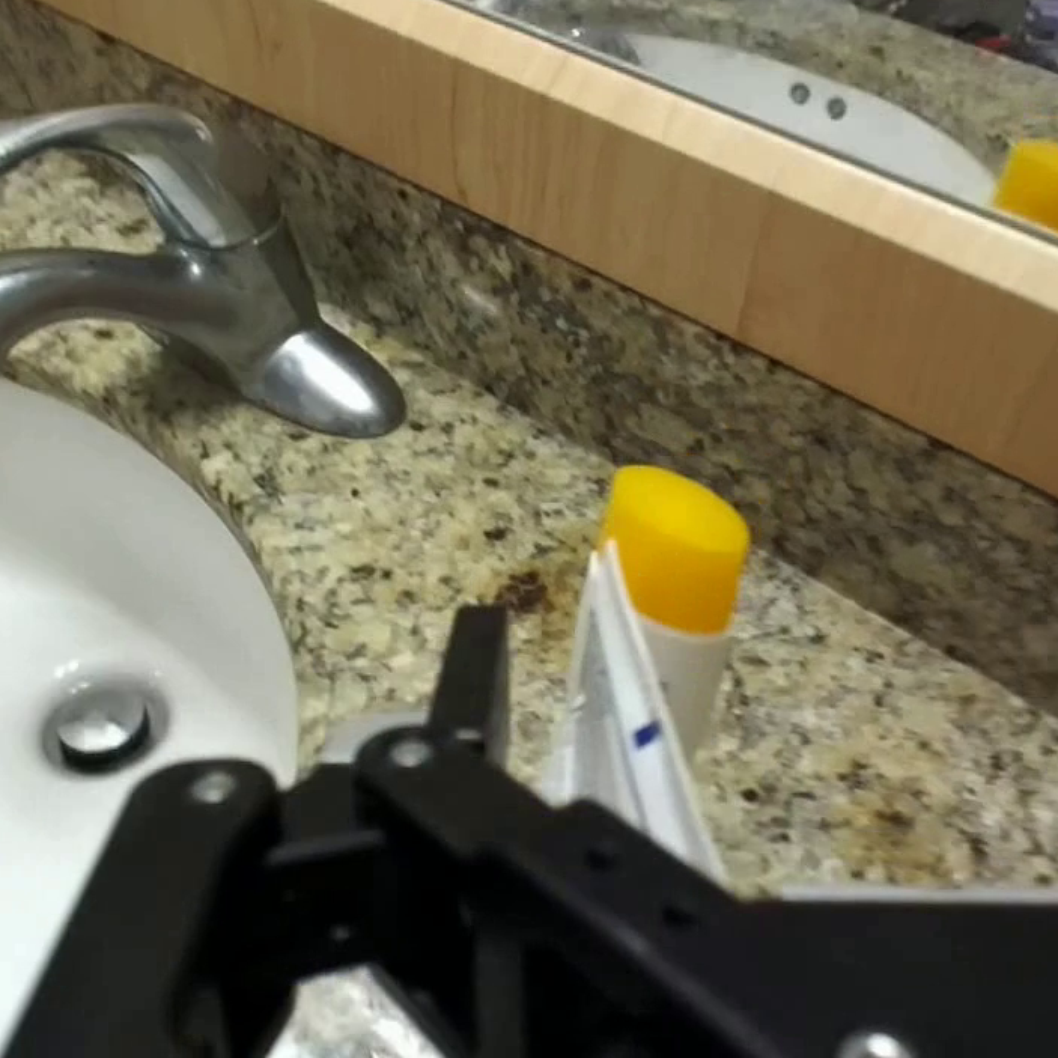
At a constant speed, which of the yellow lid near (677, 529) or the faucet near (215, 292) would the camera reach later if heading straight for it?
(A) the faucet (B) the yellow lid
(A)

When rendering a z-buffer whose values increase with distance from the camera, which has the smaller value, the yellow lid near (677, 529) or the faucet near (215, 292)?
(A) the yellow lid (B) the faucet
(A)

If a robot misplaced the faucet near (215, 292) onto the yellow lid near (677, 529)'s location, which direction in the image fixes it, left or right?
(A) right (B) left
(B)

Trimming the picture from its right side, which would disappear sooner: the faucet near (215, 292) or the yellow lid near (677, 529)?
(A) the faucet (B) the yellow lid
(B)

